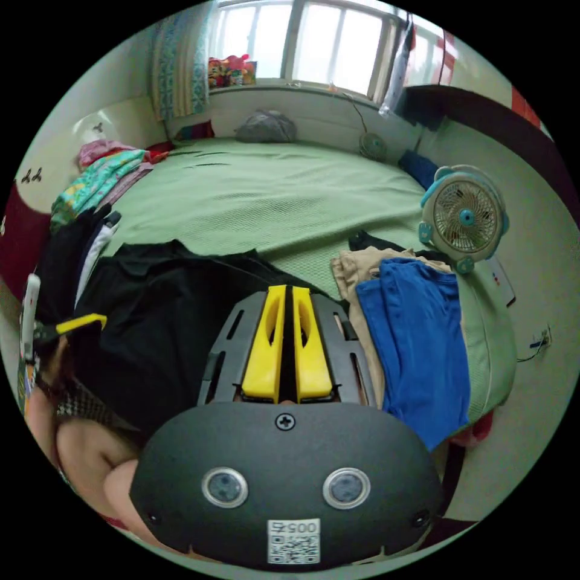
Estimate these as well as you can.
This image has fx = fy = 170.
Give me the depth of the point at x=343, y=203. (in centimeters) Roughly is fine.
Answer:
44 centimeters
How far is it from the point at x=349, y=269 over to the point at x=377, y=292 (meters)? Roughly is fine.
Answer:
0.07 meters
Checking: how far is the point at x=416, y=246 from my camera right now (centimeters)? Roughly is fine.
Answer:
40 centimeters
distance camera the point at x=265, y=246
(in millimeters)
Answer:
304 millimeters
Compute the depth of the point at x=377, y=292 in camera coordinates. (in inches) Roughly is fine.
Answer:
9 inches
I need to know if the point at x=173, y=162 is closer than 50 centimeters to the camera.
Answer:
Nope
